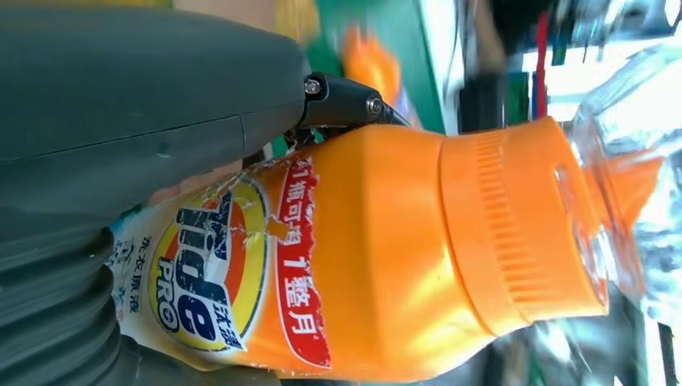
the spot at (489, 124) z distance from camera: 40in
